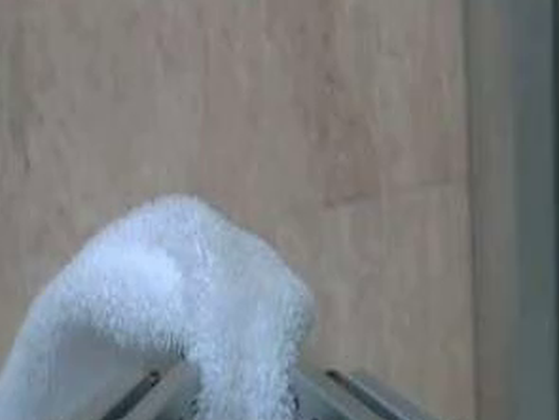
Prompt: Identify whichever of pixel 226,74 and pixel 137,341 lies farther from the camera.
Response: Pixel 226,74

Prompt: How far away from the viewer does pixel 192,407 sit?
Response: Roughly 6.7 in

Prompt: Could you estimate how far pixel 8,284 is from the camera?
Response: Roughly 13.3 in

